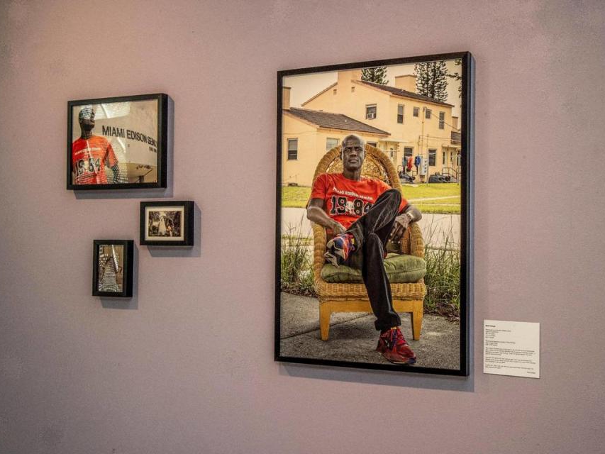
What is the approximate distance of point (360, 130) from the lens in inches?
69.0

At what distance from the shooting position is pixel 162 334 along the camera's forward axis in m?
2.04

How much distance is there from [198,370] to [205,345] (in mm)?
93

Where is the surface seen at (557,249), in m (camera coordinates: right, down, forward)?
(0.74, 0.06, 1.58)

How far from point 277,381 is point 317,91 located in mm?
984

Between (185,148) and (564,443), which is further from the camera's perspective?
(185,148)

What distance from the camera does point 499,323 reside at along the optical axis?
1.63m

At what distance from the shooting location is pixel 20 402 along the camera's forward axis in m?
2.23

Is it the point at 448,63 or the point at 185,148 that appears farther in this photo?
the point at 185,148

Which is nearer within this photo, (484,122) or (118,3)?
(484,122)

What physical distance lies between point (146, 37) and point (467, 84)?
47.9 inches

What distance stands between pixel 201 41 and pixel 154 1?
267 mm

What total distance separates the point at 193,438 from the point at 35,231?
1.04 meters

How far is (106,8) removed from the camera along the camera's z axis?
2.17m

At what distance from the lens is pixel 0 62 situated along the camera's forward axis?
91.1 inches

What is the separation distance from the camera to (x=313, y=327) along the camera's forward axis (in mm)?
1799

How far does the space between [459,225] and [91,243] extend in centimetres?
138

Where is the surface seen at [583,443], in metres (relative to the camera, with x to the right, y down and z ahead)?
(0.79, 0.61, 1.54)

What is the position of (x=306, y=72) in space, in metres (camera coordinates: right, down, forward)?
(0.01, -0.52, 1.84)

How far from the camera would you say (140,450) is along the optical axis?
6.73 ft

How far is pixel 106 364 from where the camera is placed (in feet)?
6.95
